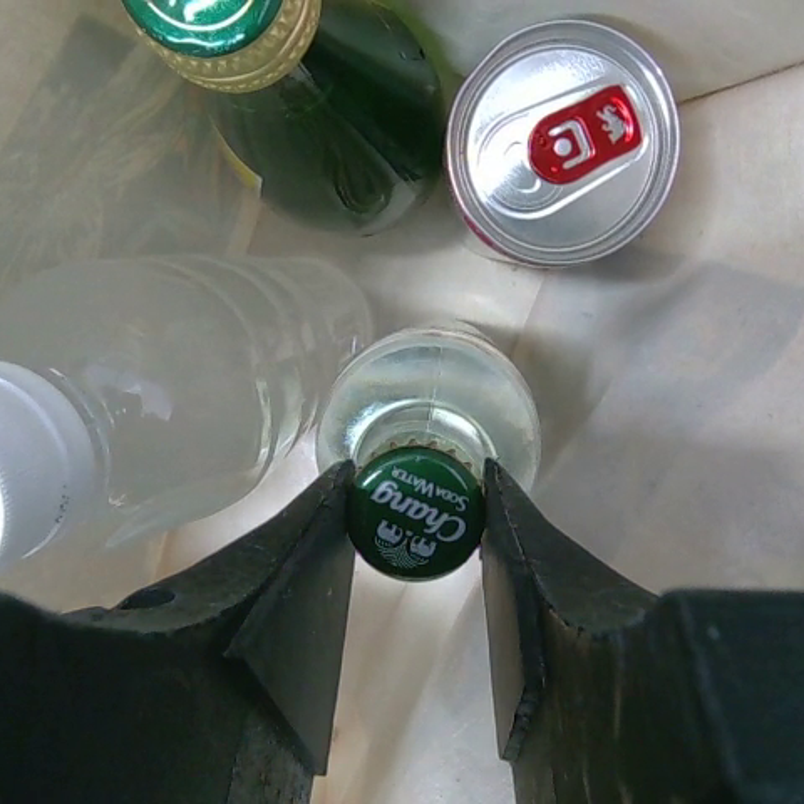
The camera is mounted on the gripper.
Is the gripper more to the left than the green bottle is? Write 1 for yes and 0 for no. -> 0
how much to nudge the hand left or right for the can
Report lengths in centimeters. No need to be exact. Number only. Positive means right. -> 3
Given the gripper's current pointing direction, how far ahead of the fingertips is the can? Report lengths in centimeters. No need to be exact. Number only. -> 6
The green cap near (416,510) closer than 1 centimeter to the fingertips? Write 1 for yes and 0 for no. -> 0
